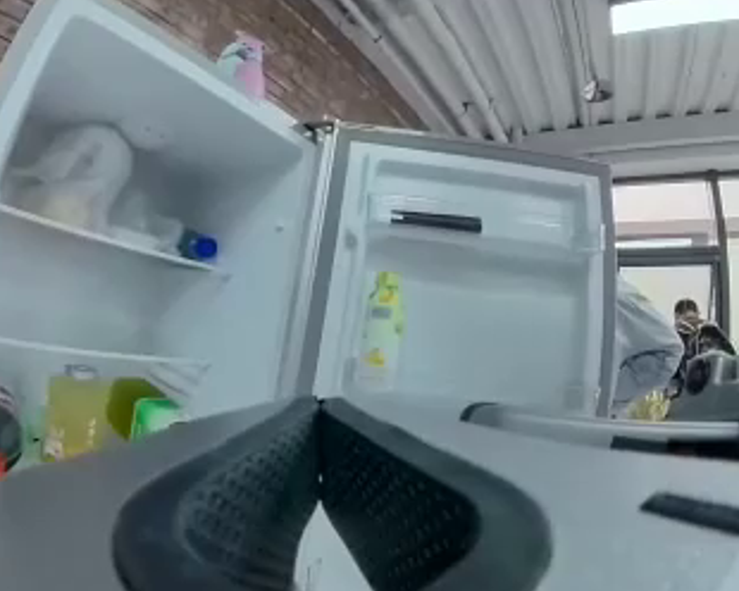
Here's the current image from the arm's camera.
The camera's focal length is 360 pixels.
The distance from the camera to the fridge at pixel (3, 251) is 0.479 metres.
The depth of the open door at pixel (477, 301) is 0.516 metres.
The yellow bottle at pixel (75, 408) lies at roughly 0.448 metres from the camera.
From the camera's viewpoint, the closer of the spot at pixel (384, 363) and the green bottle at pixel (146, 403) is the spot at pixel (384, 363).
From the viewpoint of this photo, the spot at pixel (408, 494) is 0.081 metres away.
